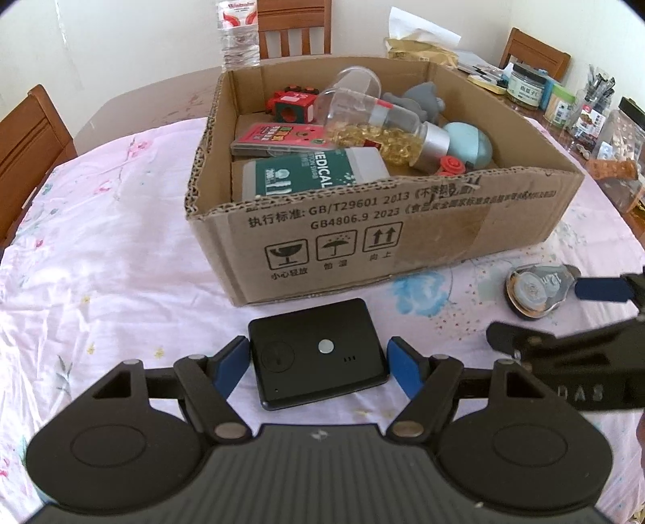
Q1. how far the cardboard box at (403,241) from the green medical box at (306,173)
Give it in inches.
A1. 2.5 inches

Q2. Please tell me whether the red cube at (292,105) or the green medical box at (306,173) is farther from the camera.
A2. the red cube

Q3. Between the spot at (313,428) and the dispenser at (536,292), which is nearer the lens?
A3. the spot at (313,428)

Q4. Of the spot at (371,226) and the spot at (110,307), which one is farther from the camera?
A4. the spot at (110,307)

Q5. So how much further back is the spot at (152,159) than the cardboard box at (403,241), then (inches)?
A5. 4.6 inches

